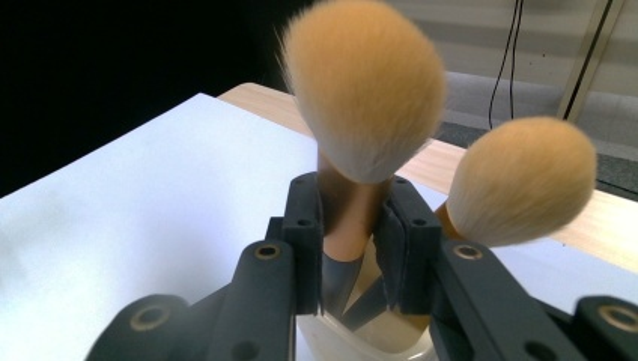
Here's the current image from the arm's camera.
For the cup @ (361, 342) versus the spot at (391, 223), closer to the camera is the spot at (391, 223).
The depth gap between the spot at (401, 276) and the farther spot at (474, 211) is 45mm.
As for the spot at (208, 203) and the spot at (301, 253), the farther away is the spot at (208, 203).
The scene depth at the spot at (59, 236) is 378mm.
